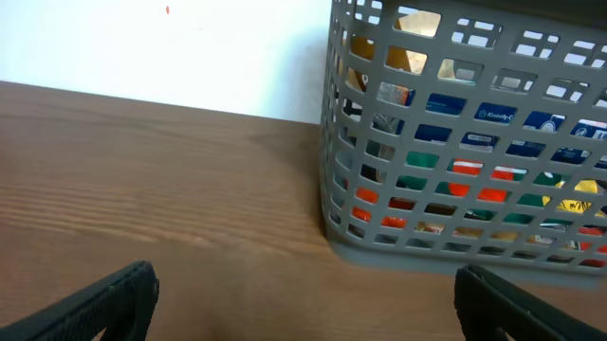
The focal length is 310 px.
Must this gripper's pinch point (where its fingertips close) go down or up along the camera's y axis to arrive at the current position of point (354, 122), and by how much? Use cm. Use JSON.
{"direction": "up", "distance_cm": 7.1}

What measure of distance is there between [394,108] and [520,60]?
0.08 meters

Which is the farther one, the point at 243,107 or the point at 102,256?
the point at 243,107

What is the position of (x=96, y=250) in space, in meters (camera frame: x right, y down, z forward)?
(-0.197, 0.075, 0.287)

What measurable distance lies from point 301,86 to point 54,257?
0.45 metres

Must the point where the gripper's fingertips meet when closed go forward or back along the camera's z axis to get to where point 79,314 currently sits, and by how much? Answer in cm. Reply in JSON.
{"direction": "back", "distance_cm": 3.0}

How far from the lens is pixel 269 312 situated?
26.5 cm

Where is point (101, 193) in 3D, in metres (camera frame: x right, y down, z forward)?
(-0.236, 0.026, 0.354)

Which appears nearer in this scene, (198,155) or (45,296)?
(45,296)

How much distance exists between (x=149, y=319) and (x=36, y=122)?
0.53 meters

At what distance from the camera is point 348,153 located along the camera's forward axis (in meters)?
0.25

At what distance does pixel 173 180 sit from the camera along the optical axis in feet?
1.30

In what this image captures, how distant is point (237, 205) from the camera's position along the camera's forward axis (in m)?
0.38

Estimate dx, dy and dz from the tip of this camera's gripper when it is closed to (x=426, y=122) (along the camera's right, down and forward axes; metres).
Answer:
(0.084, -0.067, 0.116)

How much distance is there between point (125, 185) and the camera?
0.37 meters

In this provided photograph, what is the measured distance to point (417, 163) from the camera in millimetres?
236

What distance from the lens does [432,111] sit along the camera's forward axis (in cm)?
22.0

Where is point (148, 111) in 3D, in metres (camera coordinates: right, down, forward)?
(-0.285, -0.109, 0.555)

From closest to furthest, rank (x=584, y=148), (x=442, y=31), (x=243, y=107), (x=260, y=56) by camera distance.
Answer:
1. (x=442, y=31)
2. (x=584, y=148)
3. (x=260, y=56)
4. (x=243, y=107)

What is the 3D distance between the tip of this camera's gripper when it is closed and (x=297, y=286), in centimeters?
21.0

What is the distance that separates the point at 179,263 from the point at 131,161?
199mm

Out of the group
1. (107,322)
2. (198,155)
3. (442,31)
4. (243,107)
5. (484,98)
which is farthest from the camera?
(243,107)

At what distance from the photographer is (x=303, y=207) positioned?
0.39m

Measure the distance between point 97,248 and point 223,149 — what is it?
23.3cm

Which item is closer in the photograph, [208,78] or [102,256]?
[102,256]

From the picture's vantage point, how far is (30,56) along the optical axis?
545 millimetres

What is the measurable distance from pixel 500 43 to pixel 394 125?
79mm
